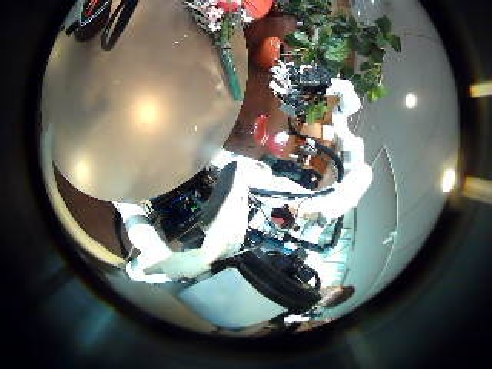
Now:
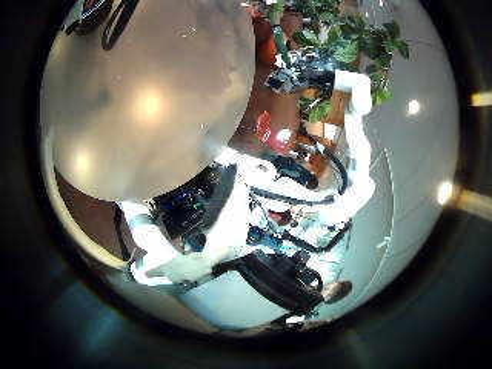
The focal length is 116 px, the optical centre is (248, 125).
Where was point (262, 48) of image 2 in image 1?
[255, 51]
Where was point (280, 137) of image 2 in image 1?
[278, 140]
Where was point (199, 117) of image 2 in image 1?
[195, 121]
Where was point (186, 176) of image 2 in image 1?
[183, 177]
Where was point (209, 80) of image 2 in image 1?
[203, 85]
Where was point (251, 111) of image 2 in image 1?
[248, 114]
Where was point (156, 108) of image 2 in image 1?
[153, 112]
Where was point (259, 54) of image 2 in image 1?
[252, 58]
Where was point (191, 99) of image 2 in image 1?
[186, 103]
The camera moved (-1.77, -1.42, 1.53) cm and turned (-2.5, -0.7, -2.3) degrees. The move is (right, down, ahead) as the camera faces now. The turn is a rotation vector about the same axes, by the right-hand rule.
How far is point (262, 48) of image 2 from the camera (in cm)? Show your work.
In image 1: (255, 51)
Lens distortion: too large to triangulate
Depth by eye ≈ 164.7 cm
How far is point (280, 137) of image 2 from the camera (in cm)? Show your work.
In image 1: (278, 140)
Lens distortion: small
Without the rotation = (278, 140) rotated by (2.5, 0.7, 2.3) degrees = (279, 136)
Shift in x = 279 - 280 = -1 px, too small to triangulate
Depth by eye ≈ 165.3 cm
